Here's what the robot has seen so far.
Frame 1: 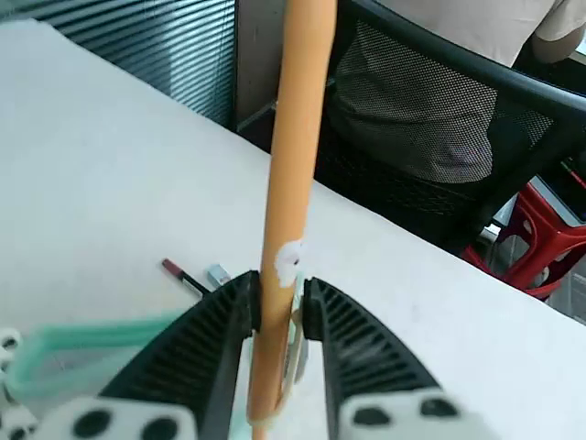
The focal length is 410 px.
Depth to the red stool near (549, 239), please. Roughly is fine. 1091 millimetres
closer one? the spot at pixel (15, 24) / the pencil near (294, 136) the pencil near (294, 136)
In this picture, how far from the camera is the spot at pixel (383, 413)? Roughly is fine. 79 millimetres
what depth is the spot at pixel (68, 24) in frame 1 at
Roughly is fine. 834 millimetres
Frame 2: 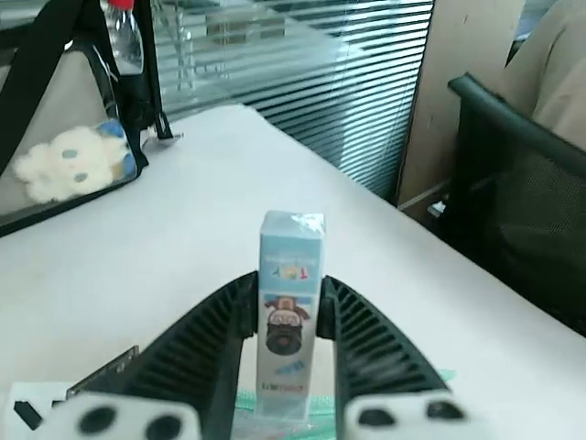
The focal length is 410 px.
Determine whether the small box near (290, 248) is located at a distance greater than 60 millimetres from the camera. yes
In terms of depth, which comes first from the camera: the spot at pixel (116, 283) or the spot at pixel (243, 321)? the spot at pixel (243, 321)
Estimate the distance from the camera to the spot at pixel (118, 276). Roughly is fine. 478 millimetres
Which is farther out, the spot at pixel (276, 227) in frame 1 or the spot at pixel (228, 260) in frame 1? the spot at pixel (228, 260) in frame 1
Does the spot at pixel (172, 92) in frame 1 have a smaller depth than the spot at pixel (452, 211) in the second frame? no
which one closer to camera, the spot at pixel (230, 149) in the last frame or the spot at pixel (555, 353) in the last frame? the spot at pixel (555, 353) in the last frame
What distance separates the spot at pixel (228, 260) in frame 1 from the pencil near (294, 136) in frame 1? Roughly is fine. 384 millimetres
